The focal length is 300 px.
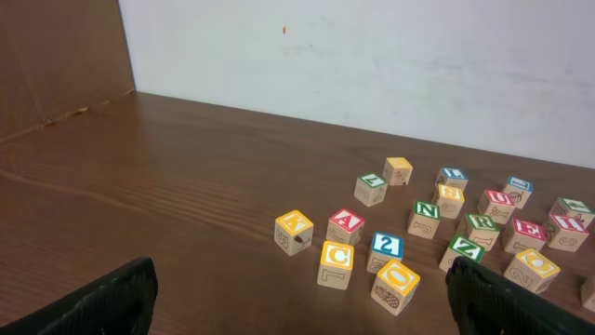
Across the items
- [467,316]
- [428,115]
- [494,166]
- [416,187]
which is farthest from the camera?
[428,115]

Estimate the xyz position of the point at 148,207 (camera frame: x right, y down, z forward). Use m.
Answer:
(-0.183, 0.048, 0.362)

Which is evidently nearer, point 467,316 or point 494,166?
point 467,316

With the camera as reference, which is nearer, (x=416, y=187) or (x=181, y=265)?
(x=181, y=265)

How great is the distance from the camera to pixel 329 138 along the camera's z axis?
56.8 cm

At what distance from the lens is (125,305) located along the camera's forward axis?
0.08m

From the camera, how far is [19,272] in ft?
0.90

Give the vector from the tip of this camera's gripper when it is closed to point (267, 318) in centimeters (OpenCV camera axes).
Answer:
(-2.7, 9.5, 16.1)

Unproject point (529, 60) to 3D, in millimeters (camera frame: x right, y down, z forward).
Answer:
(377, -176, 491)

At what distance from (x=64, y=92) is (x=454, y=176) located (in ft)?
2.23

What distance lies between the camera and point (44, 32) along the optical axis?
500 mm

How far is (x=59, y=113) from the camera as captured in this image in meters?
0.55

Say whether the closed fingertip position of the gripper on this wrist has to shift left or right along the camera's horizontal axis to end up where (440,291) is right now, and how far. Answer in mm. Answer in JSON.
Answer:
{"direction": "right", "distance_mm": 138}

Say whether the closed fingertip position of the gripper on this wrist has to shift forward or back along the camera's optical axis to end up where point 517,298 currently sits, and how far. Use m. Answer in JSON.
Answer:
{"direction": "back", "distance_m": 0.028}

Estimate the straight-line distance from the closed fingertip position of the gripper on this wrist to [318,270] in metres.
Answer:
0.20

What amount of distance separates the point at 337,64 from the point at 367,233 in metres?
0.34

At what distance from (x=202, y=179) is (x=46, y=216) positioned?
6.95 inches

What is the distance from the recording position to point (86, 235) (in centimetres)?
31.8

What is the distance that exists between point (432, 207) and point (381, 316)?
15.2cm

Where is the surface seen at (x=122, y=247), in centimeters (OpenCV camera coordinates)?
(-18.2, 8.2, 30.8)

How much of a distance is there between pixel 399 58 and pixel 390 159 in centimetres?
20.7

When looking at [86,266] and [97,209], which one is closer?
[86,266]

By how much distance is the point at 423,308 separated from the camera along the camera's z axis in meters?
0.28

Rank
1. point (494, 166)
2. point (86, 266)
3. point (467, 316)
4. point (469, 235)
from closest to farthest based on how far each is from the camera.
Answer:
point (467, 316) < point (86, 266) < point (469, 235) < point (494, 166)

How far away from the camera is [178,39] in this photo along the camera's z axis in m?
0.62

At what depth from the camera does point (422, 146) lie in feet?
1.86

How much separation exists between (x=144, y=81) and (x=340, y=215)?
591mm
